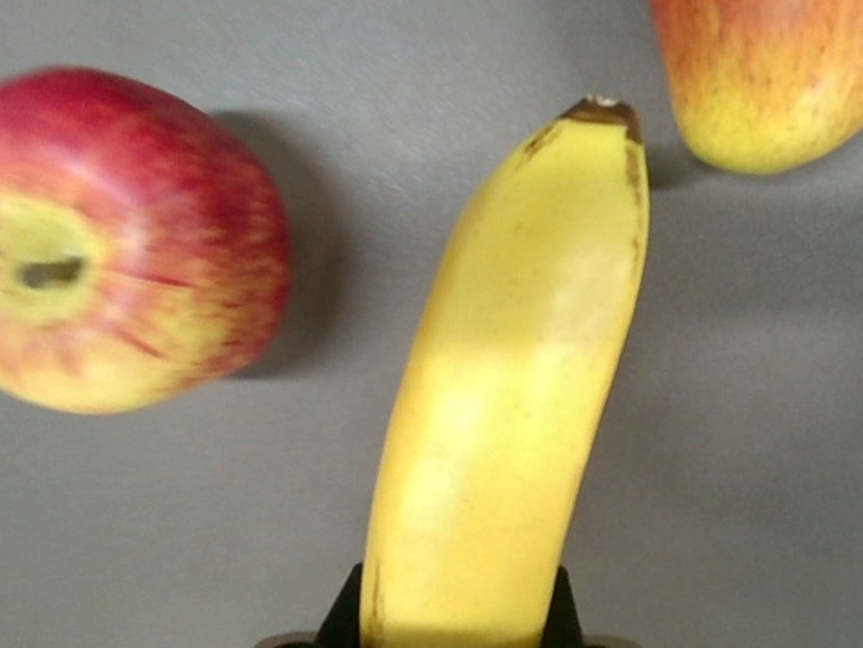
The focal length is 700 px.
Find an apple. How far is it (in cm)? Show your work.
Position in the image: (91, 239)
Opposite edges: (104, 73), (104, 412)
Size in the image = 412 - 73 = 339 px
True size ≈ 6.7 cm
Distance = focal length · true size / size in the image = 700 · 6.7 / 339 = 13.8 cm
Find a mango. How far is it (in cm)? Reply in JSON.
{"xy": [795, 26], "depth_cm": 13.0}
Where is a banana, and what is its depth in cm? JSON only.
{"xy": [497, 430], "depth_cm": 12.4}
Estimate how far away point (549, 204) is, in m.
0.123
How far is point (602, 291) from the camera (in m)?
0.123
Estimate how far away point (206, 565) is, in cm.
21.7
